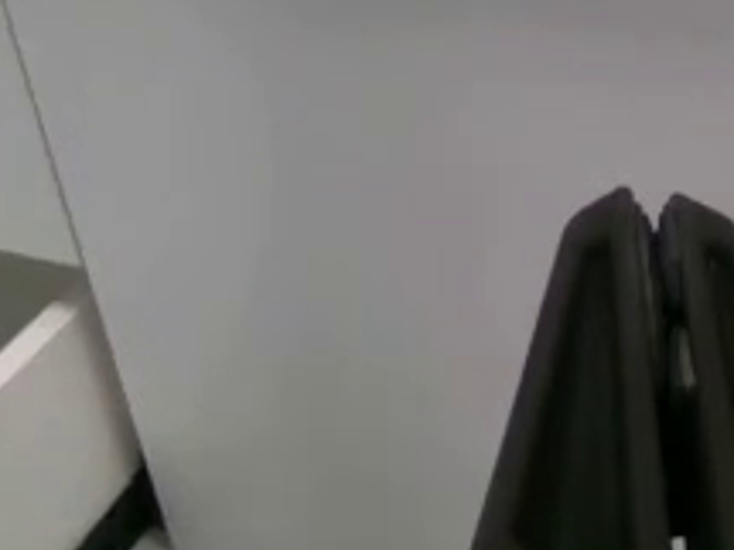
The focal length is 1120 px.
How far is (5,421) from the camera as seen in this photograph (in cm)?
59.2

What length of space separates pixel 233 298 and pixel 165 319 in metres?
0.048

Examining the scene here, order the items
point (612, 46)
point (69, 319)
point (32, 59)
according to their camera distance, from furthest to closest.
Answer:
point (69, 319) > point (32, 59) > point (612, 46)

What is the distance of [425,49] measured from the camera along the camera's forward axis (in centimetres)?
42.3

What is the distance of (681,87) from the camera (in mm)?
390

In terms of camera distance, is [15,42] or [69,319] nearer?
[15,42]

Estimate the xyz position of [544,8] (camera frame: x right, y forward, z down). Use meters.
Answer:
(0.064, 0.393, -0.096)

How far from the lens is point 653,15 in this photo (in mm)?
377

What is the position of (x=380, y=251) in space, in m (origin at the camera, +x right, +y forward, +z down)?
(0.007, 0.495, -0.011)

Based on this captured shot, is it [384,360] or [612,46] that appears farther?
[384,360]

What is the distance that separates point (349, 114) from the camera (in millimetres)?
456

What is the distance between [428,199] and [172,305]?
16.7 centimetres

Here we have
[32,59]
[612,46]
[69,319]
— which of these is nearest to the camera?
[612,46]

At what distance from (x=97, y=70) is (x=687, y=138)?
25.3 cm

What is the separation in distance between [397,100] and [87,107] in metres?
0.151

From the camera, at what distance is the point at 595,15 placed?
1.265 feet

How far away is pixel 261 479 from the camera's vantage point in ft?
2.087

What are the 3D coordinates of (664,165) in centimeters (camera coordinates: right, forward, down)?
(11.3, 41.2, -4.2)

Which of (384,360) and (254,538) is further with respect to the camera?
(254,538)

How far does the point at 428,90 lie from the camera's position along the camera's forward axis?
434 millimetres

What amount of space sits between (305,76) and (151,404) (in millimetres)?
250

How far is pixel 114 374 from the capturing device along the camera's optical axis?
661 mm

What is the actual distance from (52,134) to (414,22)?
19.8 centimetres
